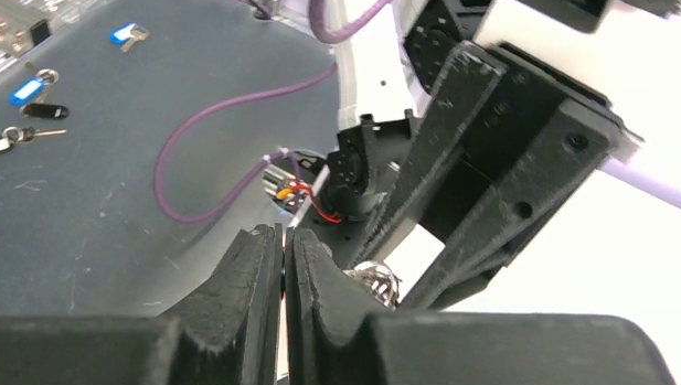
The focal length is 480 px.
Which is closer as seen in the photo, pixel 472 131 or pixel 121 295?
pixel 472 131

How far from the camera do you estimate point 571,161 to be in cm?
18.3

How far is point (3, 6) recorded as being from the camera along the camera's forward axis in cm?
59.1

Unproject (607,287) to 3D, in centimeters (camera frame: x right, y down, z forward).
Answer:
(32.4, 11.6, 62.0)

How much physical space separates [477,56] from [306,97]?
48.8cm

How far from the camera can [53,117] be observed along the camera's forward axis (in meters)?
0.54

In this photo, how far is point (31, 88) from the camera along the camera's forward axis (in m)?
0.55

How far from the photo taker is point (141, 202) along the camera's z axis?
51.1 centimetres

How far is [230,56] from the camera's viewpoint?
67.1cm

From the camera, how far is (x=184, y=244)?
0.50m

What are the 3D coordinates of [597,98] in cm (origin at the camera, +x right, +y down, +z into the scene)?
(9.8, -3.6, 19.3)

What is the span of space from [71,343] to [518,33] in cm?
20.2

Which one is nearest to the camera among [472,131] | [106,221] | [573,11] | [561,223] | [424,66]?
[573,11]

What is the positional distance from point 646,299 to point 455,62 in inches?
22.34

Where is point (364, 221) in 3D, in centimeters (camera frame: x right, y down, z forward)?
(2.7, 3.3, 56.3)

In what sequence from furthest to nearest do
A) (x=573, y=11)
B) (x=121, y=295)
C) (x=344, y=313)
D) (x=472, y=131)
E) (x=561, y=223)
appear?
(x=561, y=223) > (x=121, y=295) > (x=472, y=131) > (x=573, y=11) > (x=344, y=313)

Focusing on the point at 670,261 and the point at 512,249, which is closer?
the point at 512,249

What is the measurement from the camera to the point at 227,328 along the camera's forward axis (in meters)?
0.07

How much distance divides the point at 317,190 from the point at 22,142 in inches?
13.54

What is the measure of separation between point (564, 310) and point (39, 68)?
27.91 inches

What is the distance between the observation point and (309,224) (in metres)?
0.55

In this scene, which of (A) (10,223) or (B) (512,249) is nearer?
(B) (512,249)
